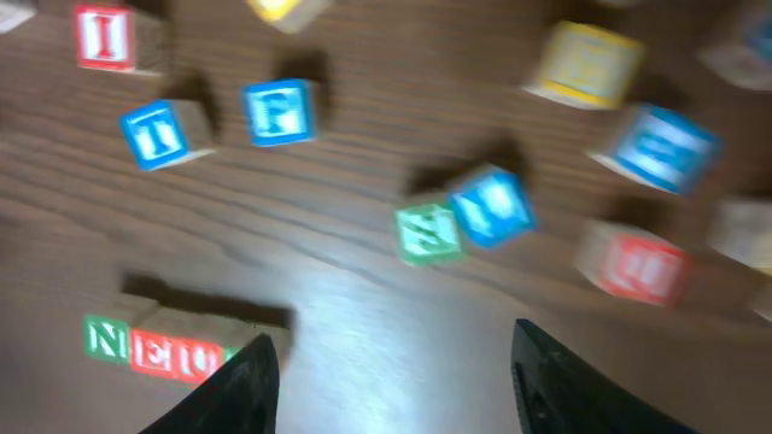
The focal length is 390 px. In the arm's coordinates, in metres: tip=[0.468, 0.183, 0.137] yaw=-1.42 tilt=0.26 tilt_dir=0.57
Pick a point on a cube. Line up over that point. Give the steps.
Cube: at (591, 59)
Where the gripper would land: (406, 241)
Error right in the picture ≈ 0.082 m
Error up in the picture ≈ 0.087 m
Picture right, in the arm's axes = (cos(yaw), sin(yaw)) = (cos(-1.42), sin(-1.42)) = (0.150, -0.989)
Picture up, in the arm's axes = (-sin(yaw), cos(yaw)) = (0.989, 0.150)
Move = error right × picture right + error up × picture up = 0.082 × (0.150, -0.989) + 0.087 × (0.989, 0.150) = (0.098, -0.068) m
Target = tip + move = (0.468, 0.183) + (0.098, -0.068) = (0.566, 0.115) m
Length of the move = √(0.098² + (-0.068)²) = 0.119 m
Lined up already (within 0.02 m)? 0.119 ≥ 0.02, so no
